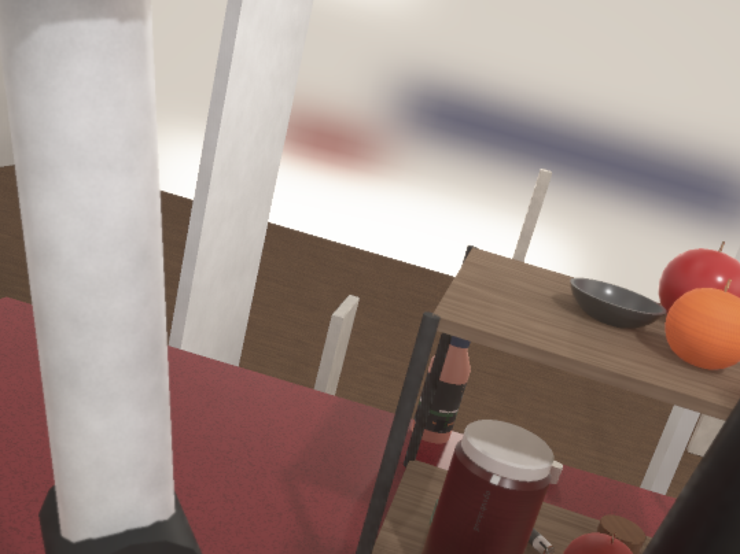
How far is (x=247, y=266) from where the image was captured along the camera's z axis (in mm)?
2277

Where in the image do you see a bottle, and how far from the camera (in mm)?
(446, 392), 899 mm

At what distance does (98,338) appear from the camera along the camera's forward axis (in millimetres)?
266

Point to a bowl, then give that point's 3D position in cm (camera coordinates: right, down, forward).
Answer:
[615,296], at (22.3, 1.8, 65.3)

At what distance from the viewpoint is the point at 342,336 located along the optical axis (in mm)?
2195

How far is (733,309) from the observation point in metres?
0.524

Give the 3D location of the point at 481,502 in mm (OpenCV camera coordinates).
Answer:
(90, 183, 581)

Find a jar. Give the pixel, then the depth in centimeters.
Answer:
[485, 516], 58.2 centimeters

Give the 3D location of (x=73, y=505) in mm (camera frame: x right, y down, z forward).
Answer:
(-116, 90, 294)

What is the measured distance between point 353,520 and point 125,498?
46.2 cm

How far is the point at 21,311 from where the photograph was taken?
100.6cm

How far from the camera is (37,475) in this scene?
0.682 metres

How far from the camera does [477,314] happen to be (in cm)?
54.1

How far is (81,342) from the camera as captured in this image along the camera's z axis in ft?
0.872
